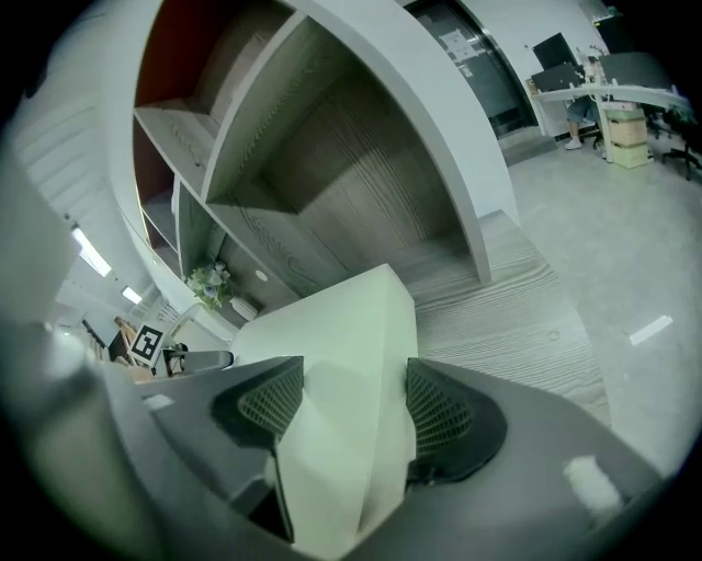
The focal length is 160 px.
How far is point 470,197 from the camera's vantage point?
101mm

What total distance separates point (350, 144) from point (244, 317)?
0.74 m

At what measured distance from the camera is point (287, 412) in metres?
0.07

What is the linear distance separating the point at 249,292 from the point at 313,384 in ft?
2.20

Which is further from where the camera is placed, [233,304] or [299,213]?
[233,304]

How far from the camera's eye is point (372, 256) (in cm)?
32.7

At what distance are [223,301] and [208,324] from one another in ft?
5.10

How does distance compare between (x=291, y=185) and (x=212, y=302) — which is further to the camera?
(x=212, y=302)

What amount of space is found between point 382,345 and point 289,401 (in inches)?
2.45

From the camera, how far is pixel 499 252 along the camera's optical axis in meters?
0.15

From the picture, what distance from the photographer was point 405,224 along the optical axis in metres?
0.26

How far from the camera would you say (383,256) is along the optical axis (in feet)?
1.02

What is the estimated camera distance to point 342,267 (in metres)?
0.36

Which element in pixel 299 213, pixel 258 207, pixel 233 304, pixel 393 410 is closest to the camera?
pixel 393 410

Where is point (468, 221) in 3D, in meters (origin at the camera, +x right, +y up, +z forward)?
(0.092, 0.045, 0.113)

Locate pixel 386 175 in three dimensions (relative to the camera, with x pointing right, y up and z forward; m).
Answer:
(0.048, 0.150, 0.217)

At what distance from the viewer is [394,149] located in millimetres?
188
